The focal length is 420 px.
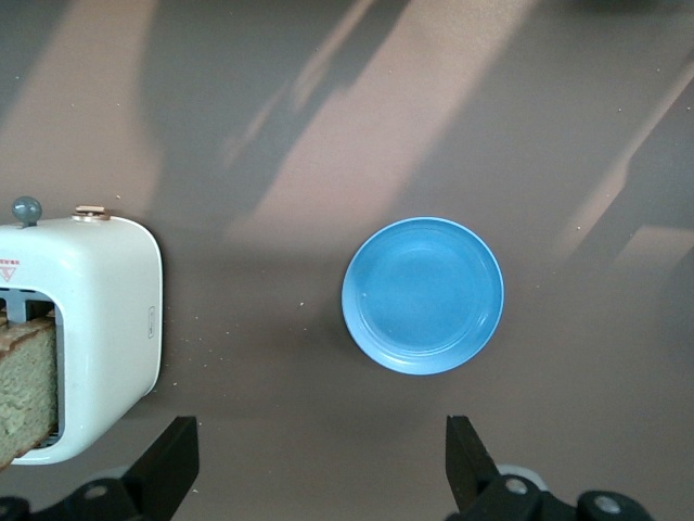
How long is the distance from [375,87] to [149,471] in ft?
1.55

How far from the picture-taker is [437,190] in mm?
518

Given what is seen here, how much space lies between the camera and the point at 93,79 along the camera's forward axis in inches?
19.13

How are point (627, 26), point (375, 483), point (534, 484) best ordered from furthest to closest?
point (375, 483)
point (627, 26)
point (534, 484)

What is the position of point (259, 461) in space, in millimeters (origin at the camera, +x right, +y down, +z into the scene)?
(-125, 270, 574)

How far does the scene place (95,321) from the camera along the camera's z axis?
1.253 ft

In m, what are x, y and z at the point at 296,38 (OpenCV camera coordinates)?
(-0.063, -0.263, 0.484)

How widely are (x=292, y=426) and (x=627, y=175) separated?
1.771 ft

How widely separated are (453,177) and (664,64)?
28.2cm

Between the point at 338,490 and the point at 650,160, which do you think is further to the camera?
the point at 338,490

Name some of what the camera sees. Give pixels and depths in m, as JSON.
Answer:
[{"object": "bread slice", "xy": [23, 385], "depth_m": 0.350}]

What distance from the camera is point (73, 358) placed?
0.37m

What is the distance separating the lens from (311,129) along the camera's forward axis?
502 millimetres

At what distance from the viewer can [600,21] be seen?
19.29 inches

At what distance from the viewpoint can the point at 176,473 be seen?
0.431 ft

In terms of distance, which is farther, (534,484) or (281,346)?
(281,346)

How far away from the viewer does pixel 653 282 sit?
1.792ft

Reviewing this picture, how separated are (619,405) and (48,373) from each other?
26.76 inches
